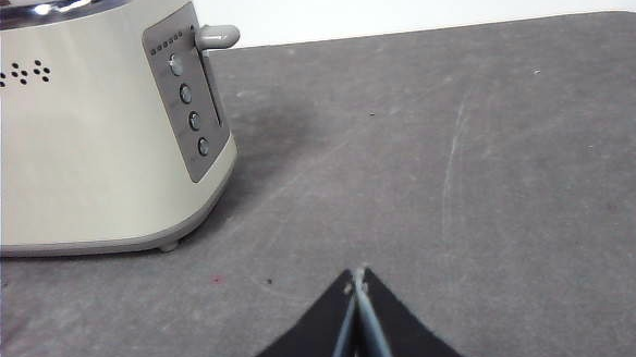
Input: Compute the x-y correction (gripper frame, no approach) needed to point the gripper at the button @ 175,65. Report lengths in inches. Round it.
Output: 5 inches left, then 1 inch up
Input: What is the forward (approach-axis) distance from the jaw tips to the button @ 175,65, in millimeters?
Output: 234 millimeters
